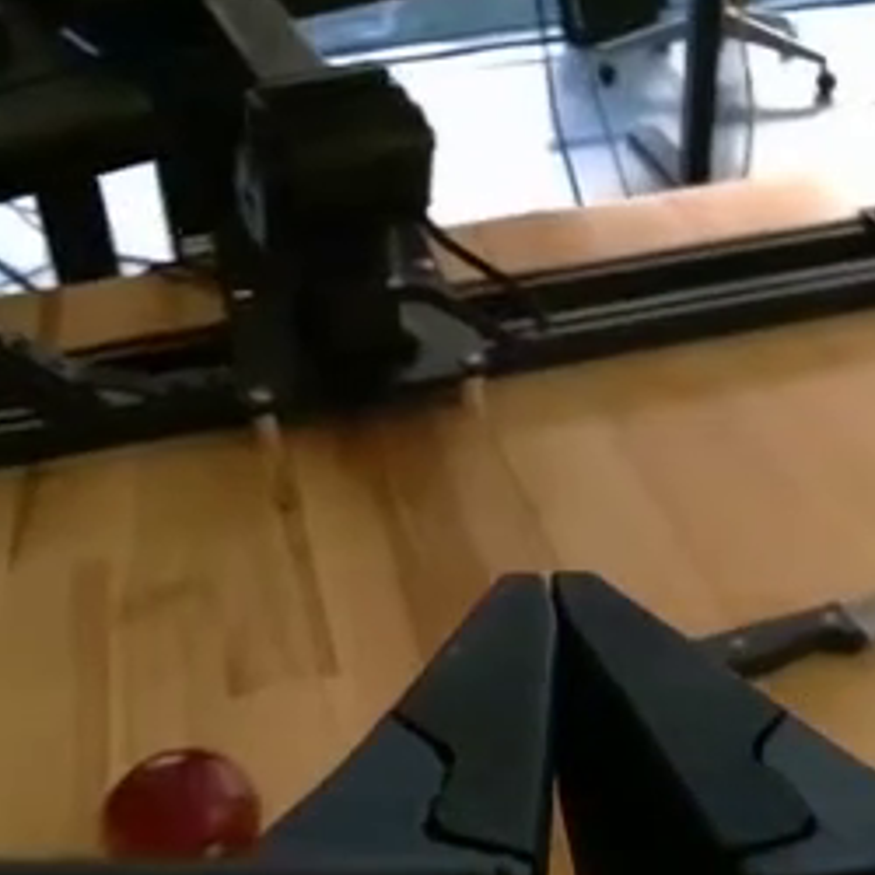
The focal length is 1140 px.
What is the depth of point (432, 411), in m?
0.572
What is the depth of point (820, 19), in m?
3.570
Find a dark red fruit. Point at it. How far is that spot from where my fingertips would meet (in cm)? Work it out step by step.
Where the fingertips would meet: at (565, 607), depth ≈ 10.9 cm
Dark red fruit: at (180, 813), depth ≈ 33.8 cm
Forward = object depth - fingertip depth = 33.8 - 10.9 = 22.9 cm
Right of the fingertips ≈ -9.3 cm
Down from the fingertips ≈ 10.1 cm
Distance = √(forward² + right² + down²) = √(22.9² + (-9.3)² + 10.1²) = 26.7 cm
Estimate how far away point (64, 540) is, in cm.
50.4
